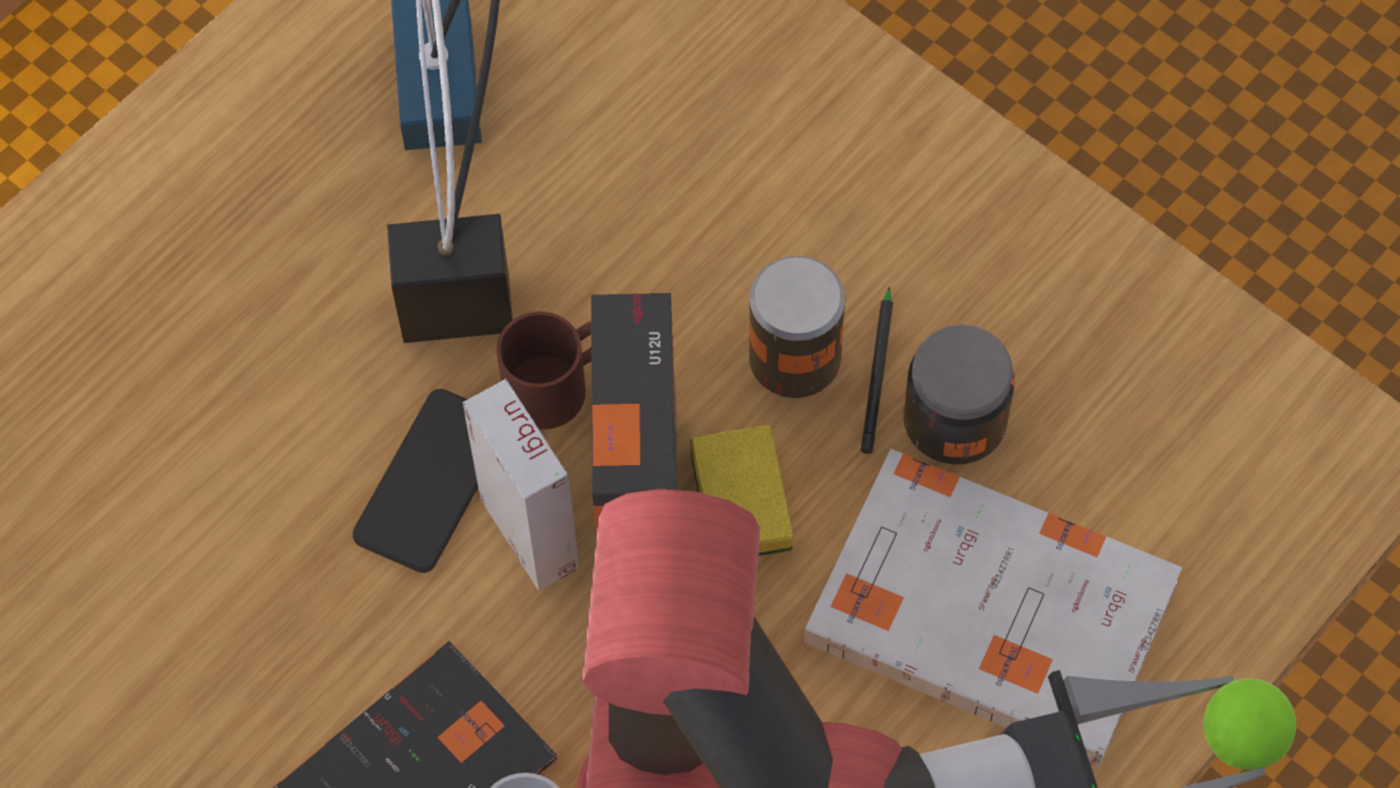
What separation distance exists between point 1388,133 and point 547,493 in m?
1.69

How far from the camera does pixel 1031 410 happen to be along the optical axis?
7.871ft

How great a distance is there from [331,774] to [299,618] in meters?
0.13

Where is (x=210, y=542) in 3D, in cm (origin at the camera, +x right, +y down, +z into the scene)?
(-38.3, 11.6, 235.6)

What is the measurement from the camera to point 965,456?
92.90 inches

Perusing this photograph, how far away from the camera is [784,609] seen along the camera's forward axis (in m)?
2.33

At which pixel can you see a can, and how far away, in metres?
(796,326), 2.310 metres

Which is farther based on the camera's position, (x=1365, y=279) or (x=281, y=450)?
(x=1365, y=279)

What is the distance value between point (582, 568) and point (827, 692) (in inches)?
8.46

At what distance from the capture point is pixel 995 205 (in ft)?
8.14

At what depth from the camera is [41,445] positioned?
7.856 feet

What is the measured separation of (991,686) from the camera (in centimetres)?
226.6

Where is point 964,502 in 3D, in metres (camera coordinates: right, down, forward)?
(0.205, 0.084, 2.333)

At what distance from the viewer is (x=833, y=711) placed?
90.13 inches

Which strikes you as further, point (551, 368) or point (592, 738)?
point (551, 368)

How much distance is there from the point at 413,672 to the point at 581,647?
13.0 cm

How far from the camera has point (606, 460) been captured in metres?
2.16

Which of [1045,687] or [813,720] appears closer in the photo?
[813,720]

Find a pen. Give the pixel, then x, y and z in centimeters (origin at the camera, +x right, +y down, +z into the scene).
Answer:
(877, 374), at (14.2, -1.6, 240.3)
